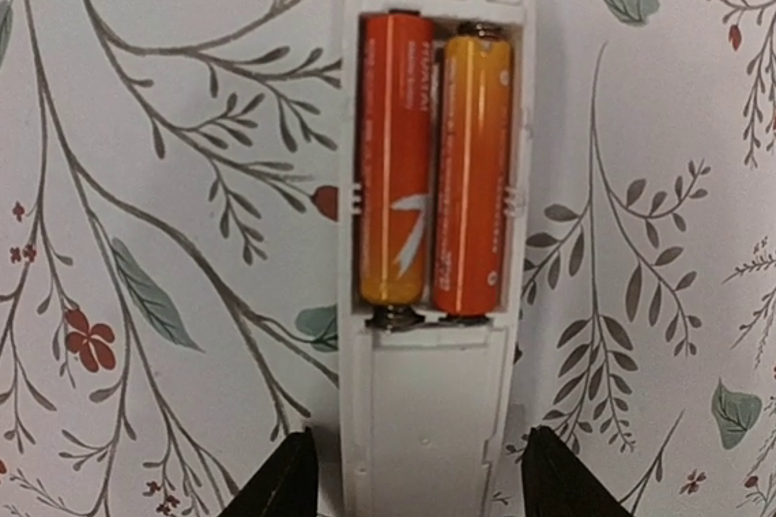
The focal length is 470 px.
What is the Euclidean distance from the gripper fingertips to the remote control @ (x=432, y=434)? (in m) 0.020 m in a straight line.
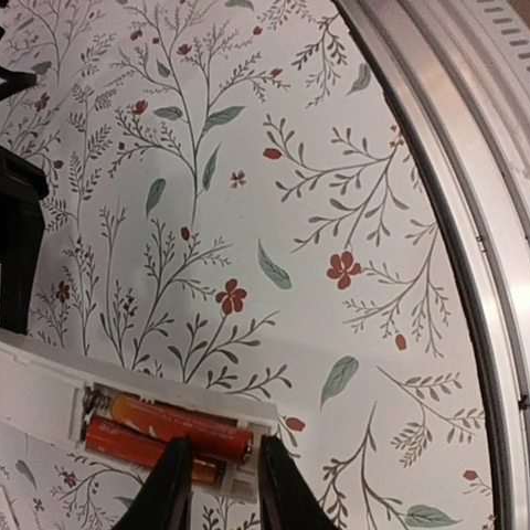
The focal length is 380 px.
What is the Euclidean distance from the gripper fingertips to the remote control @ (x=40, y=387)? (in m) 0.062 m in a straight line.
